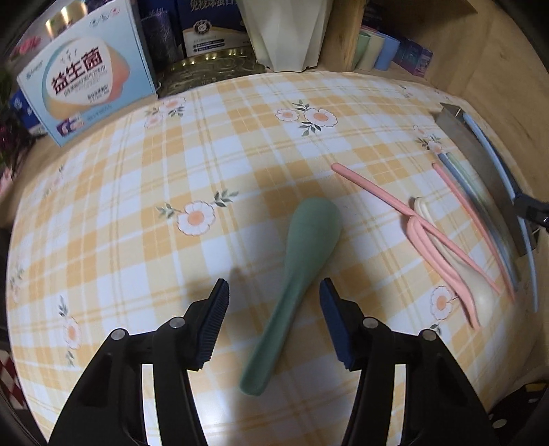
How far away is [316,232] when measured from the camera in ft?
0.468

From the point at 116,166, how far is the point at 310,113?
0.232 metres

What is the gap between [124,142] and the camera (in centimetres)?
19.9

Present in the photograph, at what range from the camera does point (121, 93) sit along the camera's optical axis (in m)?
0.260

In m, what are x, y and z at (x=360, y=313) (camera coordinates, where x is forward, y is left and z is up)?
(0.082, -0.039, -0.038)

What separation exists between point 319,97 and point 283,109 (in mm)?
64

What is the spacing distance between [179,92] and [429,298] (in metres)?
0.442

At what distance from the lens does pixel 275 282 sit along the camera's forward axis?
13.7cm

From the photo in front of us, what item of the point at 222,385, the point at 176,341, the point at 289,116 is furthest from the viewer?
the point at 289,116

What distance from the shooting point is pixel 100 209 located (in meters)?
0.158

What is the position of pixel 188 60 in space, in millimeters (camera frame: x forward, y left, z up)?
(359, 203, 406)

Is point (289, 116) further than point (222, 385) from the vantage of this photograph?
Yes

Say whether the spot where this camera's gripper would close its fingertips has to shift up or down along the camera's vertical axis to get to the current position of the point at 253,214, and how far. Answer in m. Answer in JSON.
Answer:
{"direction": "up", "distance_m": 0.045}

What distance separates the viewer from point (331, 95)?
0.797 ft

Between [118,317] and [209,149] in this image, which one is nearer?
[118,317]

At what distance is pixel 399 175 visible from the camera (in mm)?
183

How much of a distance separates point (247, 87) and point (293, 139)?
12.9 centimetres

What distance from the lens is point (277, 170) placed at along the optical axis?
177 mm

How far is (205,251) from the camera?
0.145m

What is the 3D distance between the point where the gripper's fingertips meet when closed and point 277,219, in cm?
4.9

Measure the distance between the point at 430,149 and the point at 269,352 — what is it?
0.965 ft

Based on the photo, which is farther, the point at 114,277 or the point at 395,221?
the point at 395,221

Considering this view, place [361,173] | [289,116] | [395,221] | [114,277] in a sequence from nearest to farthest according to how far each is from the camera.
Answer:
1. [114,277]
2. [395,221]
3. [361,173]
4. [289,116]

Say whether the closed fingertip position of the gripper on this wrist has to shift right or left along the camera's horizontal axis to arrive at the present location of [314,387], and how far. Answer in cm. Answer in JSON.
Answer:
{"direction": "right", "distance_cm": 2.7}

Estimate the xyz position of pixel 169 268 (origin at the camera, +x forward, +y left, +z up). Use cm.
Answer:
(13.8, 7.5, -2.9)

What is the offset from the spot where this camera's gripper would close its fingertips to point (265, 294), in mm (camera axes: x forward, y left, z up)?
(3, 5, -9)

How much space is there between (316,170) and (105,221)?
0.666 feet
